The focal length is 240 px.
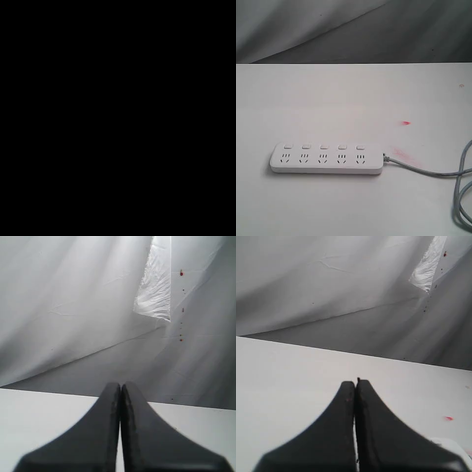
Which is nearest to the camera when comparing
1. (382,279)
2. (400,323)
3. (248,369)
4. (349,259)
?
(248,369)

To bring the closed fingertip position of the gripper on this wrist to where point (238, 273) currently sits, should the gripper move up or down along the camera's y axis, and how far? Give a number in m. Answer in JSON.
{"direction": "up", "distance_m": 0.319}

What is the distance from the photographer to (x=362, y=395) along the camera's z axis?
0.10m

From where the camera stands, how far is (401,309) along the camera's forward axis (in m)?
1.19

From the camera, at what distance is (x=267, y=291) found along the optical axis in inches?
36.90

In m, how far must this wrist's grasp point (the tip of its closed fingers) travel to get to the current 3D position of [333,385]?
0.46

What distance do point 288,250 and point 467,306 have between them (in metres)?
0.97

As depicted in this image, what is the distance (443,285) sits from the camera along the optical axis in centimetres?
120.6

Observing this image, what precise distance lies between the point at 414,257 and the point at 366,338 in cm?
43.1

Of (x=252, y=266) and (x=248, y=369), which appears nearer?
(x=248, y=369)

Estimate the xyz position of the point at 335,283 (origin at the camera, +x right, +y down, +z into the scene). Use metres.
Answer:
(-0.078, -0.299, 1.014)

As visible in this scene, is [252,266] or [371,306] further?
[371,306]

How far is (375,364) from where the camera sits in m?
0.77

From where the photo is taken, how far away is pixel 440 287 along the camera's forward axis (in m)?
1.20

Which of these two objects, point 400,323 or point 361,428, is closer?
point 361,428

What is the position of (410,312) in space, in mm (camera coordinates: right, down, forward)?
(287, -208, 1218)

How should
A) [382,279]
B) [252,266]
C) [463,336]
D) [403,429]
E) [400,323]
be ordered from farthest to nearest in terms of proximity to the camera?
[463,336] > [400,323] > [382,279] > [252,266] > [403,429]

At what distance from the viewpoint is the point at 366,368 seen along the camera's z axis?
71.3 centimetres

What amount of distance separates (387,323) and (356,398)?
1.13 metres

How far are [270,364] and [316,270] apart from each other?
1.717 feet

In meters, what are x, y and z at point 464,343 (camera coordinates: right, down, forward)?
(0.650, -0.060, 1.436)

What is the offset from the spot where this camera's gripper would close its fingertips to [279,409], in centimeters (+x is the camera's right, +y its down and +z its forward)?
(-13.8, 7.5, 32.6)

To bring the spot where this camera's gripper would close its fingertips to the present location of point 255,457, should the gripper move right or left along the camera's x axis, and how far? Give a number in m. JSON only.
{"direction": "left", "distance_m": 0.138}

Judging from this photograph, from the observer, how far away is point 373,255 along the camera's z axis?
3.310 ft

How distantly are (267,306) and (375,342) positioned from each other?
1.807 feet

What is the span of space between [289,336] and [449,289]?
825 millimetres

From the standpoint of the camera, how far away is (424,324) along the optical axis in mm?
1283
